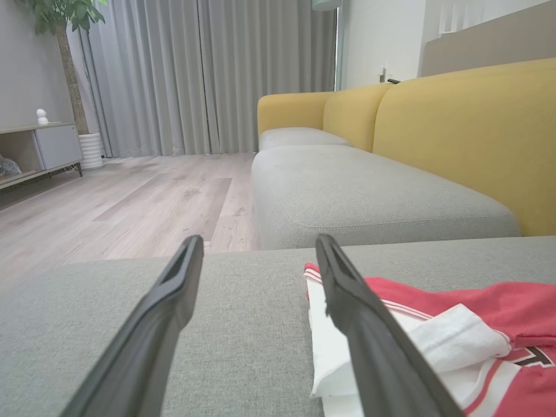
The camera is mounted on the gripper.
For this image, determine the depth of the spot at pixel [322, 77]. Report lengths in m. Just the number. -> 3.41
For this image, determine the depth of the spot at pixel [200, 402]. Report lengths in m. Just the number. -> 0.18
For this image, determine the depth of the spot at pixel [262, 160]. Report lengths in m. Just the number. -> 1.29
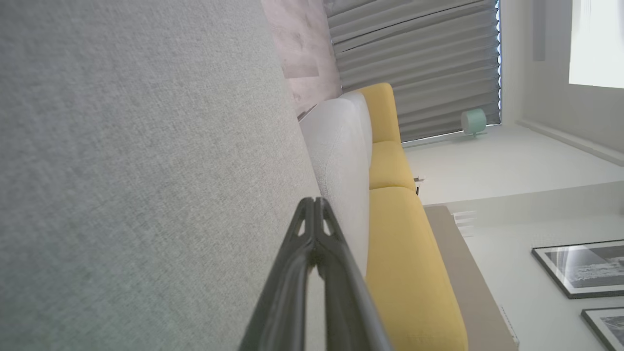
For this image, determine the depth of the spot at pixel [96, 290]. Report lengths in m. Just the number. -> 0.10
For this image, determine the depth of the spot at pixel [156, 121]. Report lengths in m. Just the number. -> 0.13
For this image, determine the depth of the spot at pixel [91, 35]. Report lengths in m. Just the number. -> 0.11
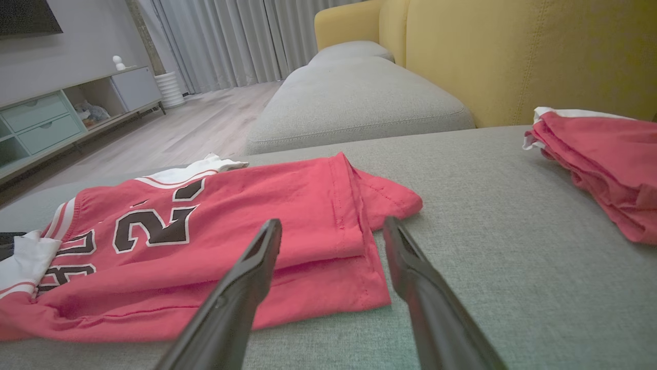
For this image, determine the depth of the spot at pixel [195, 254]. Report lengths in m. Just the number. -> 0.17
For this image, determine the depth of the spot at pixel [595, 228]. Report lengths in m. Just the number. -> 0.18
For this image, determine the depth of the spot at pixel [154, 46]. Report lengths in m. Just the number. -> 2.70
